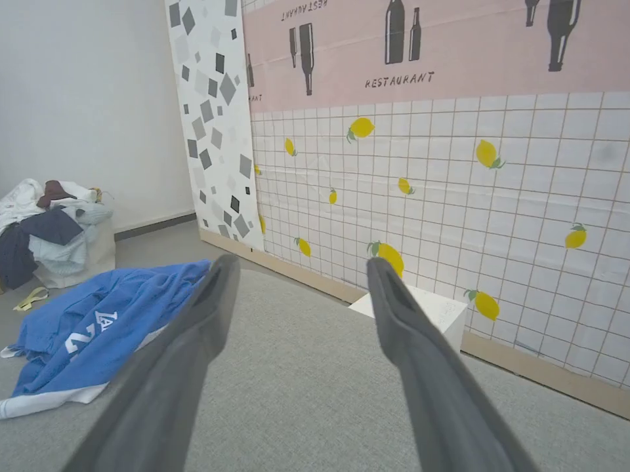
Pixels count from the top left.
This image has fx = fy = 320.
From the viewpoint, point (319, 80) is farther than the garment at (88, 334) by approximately 60.7 centimeters.
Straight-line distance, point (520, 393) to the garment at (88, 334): 40.2 centimeters.
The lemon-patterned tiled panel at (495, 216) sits 71.5 centimeters from the camera.
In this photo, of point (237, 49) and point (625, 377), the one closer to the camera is point (625, 377).
